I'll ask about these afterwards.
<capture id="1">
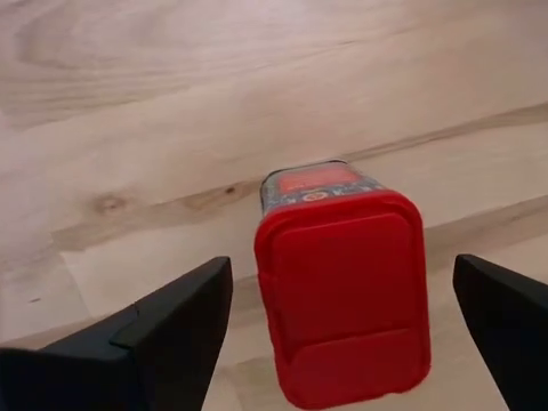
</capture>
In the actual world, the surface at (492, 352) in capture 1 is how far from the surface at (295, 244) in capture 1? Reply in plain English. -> The distance is about 55 millimetres.
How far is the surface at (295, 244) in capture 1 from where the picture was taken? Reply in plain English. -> 100 millimetres from the camera.
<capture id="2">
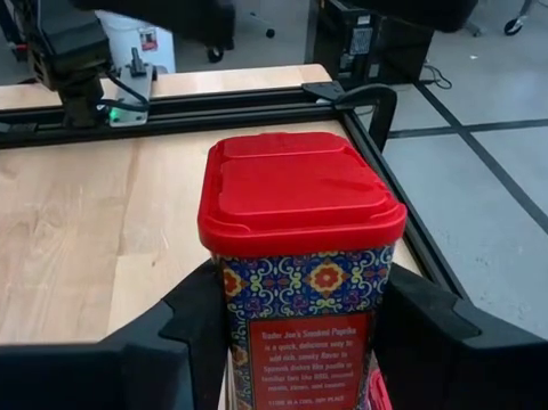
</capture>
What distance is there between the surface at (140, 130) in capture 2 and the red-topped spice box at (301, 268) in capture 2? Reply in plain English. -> 488 millimetres
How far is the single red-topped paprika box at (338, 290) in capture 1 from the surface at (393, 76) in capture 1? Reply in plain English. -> I get 113 millimetres.
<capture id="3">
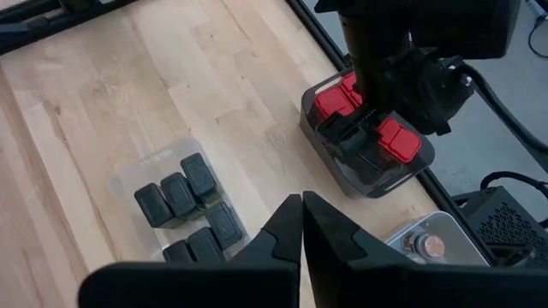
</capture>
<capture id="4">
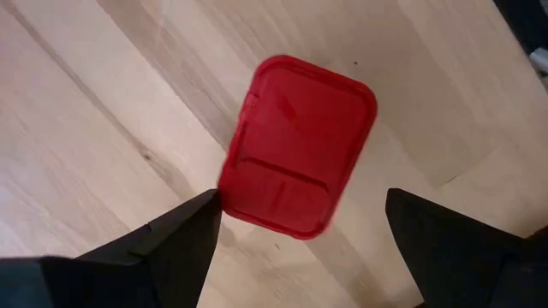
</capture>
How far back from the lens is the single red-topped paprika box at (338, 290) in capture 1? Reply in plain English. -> 103 millimetres.
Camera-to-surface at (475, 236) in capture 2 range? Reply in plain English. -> Roughly 1510 millimetres.
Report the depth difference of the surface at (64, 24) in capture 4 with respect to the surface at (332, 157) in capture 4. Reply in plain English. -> 69 millimetres more distance.
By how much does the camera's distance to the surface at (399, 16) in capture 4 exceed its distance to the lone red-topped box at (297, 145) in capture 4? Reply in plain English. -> 65 millimetres, approximately.
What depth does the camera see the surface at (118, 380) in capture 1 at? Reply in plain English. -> I'd estimate 59 millimetres.
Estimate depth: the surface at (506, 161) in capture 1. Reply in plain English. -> Somewhere near 180 millimetres.
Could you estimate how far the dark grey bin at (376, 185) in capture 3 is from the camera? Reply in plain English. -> Maybe 436 millimetres.
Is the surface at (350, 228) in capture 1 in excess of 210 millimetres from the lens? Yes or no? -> no
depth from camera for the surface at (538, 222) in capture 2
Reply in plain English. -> Around 1576 millimetres.
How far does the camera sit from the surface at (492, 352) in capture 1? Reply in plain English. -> 83 millimetres.
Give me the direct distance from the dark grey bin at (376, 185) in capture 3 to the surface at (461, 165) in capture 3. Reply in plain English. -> I'd say 1233 millimetres.
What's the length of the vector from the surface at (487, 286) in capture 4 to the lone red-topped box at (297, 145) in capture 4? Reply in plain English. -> 65 millimetres
